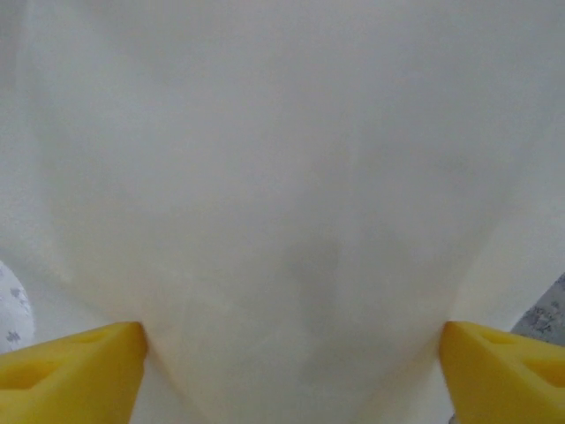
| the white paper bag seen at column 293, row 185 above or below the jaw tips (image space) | above |
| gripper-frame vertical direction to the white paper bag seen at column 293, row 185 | up |
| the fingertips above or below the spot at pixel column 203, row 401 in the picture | above |
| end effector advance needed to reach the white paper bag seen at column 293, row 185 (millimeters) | 15 |
